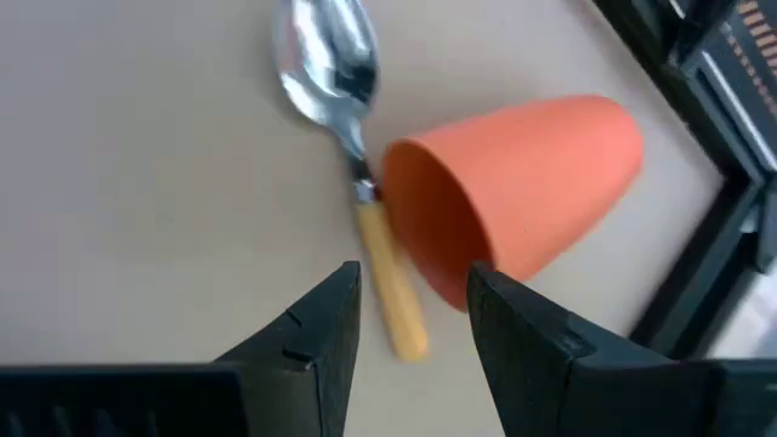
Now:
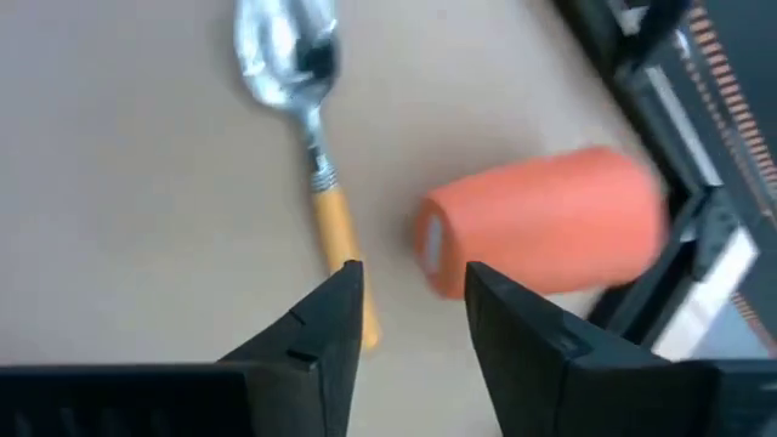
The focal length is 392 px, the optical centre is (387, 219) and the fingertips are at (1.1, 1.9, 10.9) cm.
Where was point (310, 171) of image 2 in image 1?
[353, 187]
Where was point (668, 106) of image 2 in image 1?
[722, 90]
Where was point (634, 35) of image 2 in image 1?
[684, 20]
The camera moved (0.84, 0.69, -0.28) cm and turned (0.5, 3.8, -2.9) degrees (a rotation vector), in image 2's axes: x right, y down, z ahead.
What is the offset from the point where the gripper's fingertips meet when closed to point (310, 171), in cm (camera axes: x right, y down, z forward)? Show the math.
Same point in image 1: (353, 187)
Lens distortion: small
With the camera's turn undone = (353, 187) rotated by (-0.5, -3.8, 2.9) degrees = (328, 188)
Disparity in x = 328 − 310 = 18 px
Pixels from centre = 328 − 387 = -59 px
Depth = (focal length × move right − pixels from centre × move ahead) ÷ disparity = (392 × 0.84 − (-59) × (-0.28)) ÷ 18 = (329.28 − 16.52) ÷ 18 = 312.76 ÷ 18 = 17.4 cm
Right of the camera = (x − centre x) × depth ÷ focal length = (310 − 387) × 17.4 ÷ 392 = -3.4 cm
Down from the camera = (y − centre y) × depth ÷ focal length = (171 − 219) × 17.4 ÷ 392 = -2.1 cm
Offset = (right, down, depth) − fingertips = (-3.4, -2.1, 17.4) − (1.1, 1.9, 10.9) = (-4.5, -4.0, 6.5) cm
Would the fingertips close on that exact spot? no
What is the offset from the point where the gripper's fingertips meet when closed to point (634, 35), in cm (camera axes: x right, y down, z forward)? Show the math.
Same point in image 1: (684, 20)
Lens distortion: small
With the camera's turn undone = (684, 20) rotated by (-0.5, -3.8, 2.9) degrees = (653, 47)
Disparity in x = 653 − 634 = 19 px
Pixels from centre = 653 − 387 = 266 px
Depth = (focal length × move right − pixels from centre × move ahead) ÷ disparity = (392 × 0.84 − 266 × (-0.28)) ÷ 19 = (329.28 − (-74.48)) ÷ 19 = 403.76 ÷ 19 = 21.3 cm
Right of the camera ≈ 13.6 cm
Down from the camera ≈ -10.1 cm
Offset = (right, down, depth) − fingertips = (13.6, -10.1, 21.3) − (1.1, 1.9, 10.9) = (12.5, -12.0, 10.4) cm
Would the fingertips close on that exact spot? no
